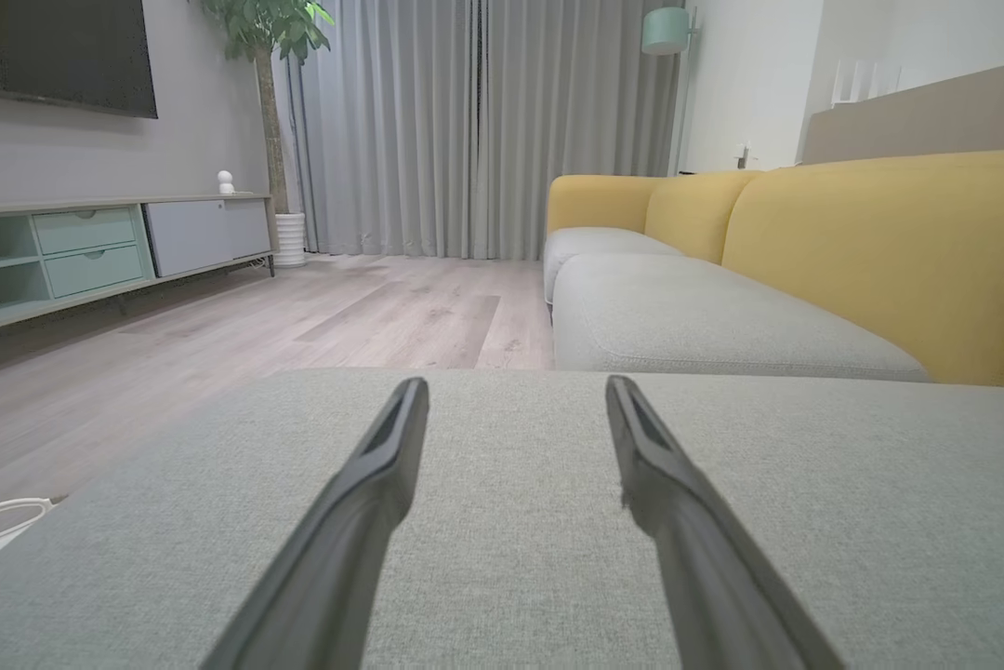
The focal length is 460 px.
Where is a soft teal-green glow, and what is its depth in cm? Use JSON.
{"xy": [665, 24], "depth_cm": 276.2}
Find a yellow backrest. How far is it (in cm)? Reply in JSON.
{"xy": [945, 247], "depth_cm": 73.1}
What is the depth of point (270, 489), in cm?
30.5
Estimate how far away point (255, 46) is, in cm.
278.9
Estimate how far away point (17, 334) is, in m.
1.70
